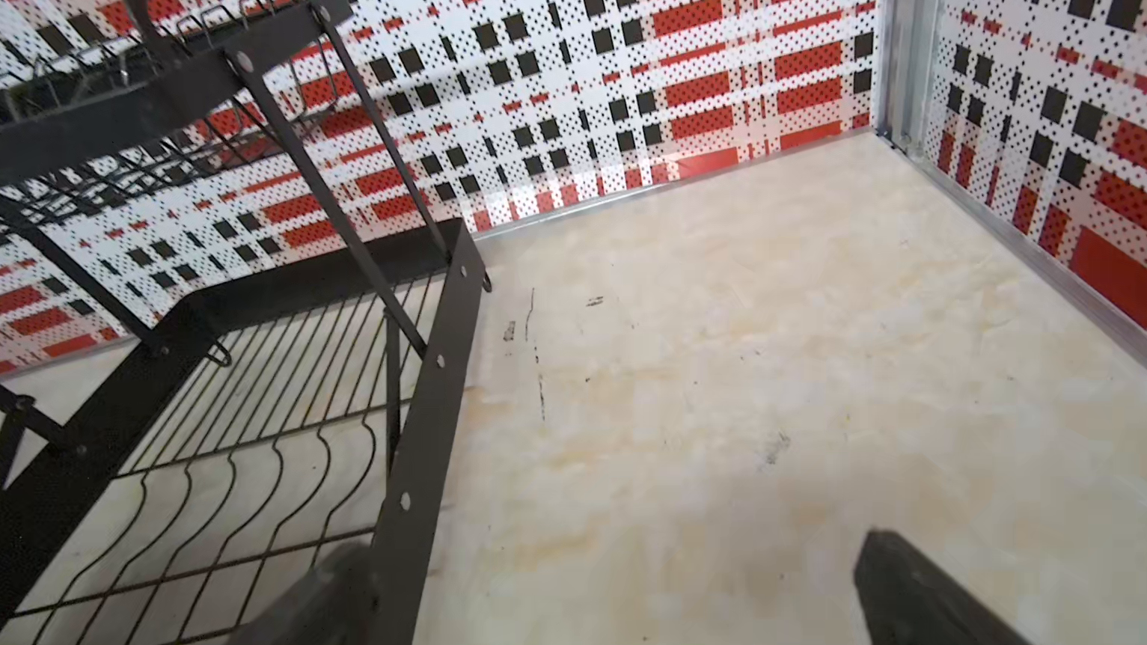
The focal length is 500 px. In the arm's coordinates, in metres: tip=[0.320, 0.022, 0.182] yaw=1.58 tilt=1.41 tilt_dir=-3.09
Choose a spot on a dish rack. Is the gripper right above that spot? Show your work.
Dish rack: pixel (257, 447)
Spot straight below the gripper: below the image
Gap right in the image ≈ -0.307 m
Gap up in the image ≈ 0.191 m
Image right, in the arm's axes = (cos(yaw), sin(yaw)) = (cos(1.58), sin(1.58)) = (-0.009, 1.000)
Image up, in the arm's axes = (-sin(yaw), cos(yaw)) = (-1.000, -0.009)
Move = gap right · image right + gap up · image up = -0.307 · (-0.009, 1.000) + 0.191 · (-1.000, -0.009) = (-0.188, -0.309) m
Target = tip + move = (0.320, 0.022) + (-0.188, -0.309) = (0.132, -0.287) m
Length of the move = √((-0.188)² + (-0.309)²) = 0.362 m
Lined up (within 0.02 m)? 0.362 ≥ 0.02, so no
